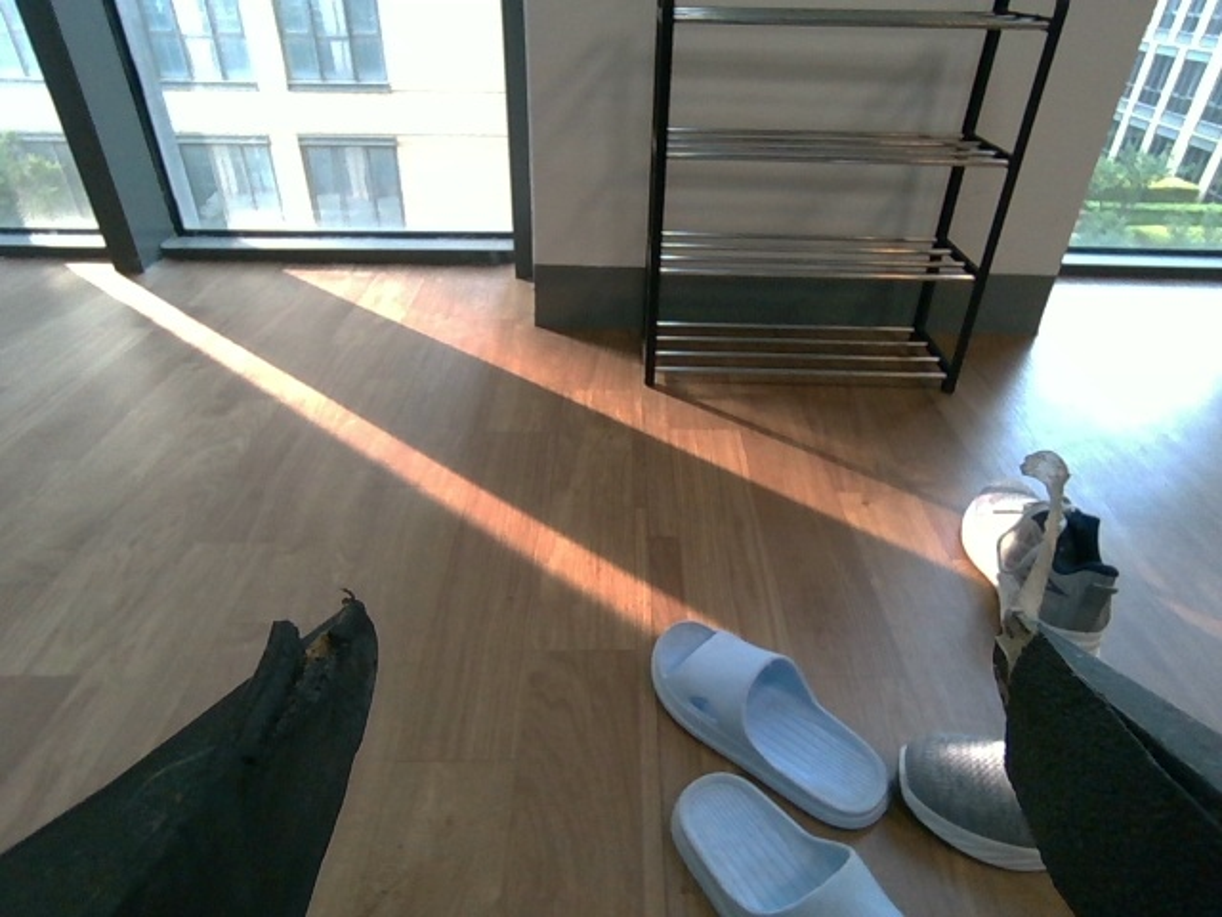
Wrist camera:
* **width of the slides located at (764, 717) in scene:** 9.8 cm
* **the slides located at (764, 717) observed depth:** 66.7 cm
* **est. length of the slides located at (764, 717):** 23.4 cm
